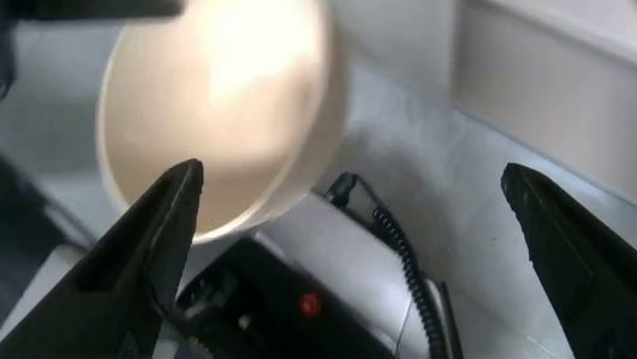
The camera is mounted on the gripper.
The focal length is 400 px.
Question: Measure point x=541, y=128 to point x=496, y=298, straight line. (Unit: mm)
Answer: around 290 mm

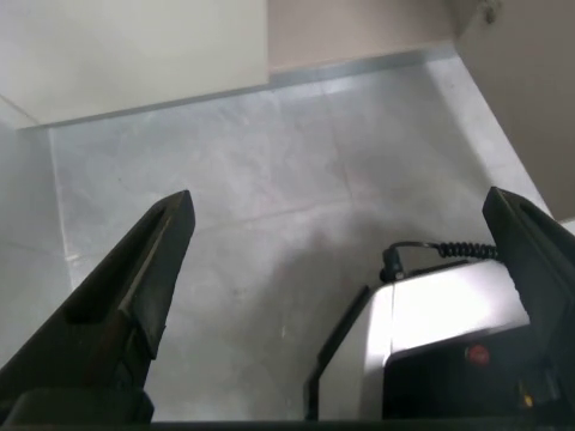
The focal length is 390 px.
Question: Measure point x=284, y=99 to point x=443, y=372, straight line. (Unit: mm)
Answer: around 590 mm

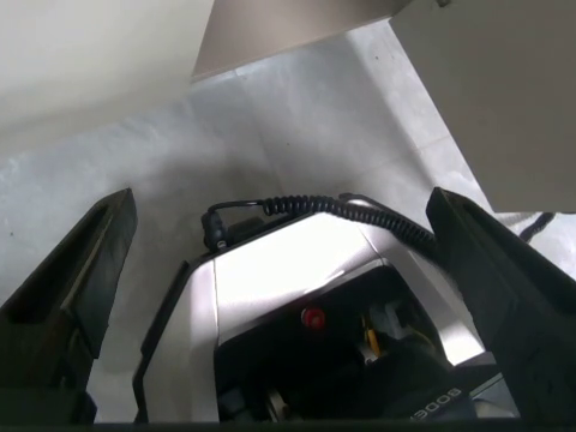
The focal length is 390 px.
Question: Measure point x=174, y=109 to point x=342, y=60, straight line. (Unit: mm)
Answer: around 336 mm

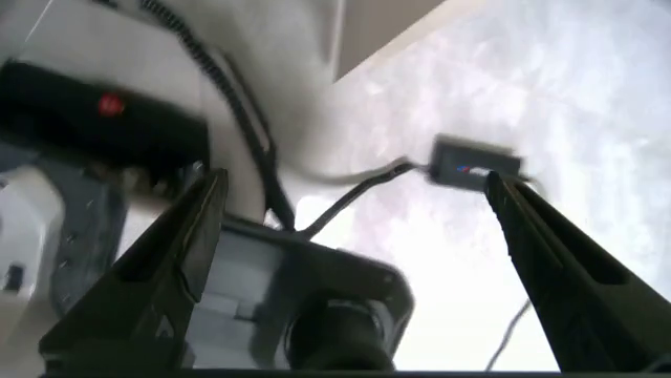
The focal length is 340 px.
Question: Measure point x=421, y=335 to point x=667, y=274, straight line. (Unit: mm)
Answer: around 750 mm

